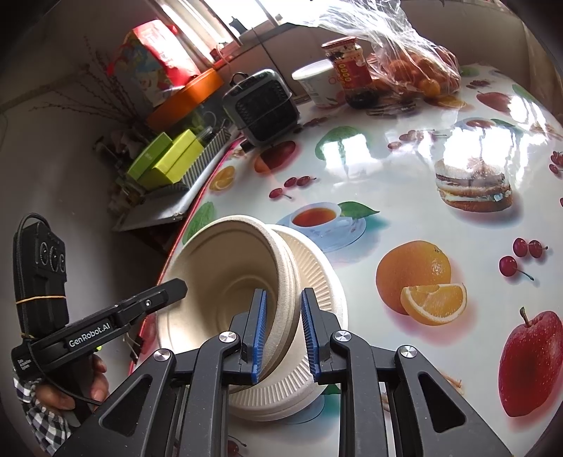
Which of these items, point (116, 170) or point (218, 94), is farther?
point (116, 170)

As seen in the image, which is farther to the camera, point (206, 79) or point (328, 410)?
point (206, 79)

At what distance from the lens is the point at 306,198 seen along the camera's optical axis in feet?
0.837

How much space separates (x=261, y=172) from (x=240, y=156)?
114mm

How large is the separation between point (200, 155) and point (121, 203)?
60.1 centimetres

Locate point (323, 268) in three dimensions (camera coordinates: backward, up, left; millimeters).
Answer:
(-164, -23, -33)

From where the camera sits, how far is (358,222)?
0.201 meters

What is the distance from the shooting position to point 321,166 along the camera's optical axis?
274mm

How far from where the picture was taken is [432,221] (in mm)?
159

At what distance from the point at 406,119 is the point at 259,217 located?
0.263 metres

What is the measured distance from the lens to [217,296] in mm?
186

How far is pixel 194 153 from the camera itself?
530 mm

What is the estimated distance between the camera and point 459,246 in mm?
134

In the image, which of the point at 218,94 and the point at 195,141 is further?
the point at 218,94

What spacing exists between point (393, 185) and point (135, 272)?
115.8cm

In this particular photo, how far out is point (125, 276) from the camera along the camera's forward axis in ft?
2.878

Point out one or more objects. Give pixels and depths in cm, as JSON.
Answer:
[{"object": "beige paper bowl", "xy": [218, 274], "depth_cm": 18.6}]

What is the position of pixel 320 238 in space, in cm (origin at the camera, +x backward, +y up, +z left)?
(-21.3, 0.0, -3.9)
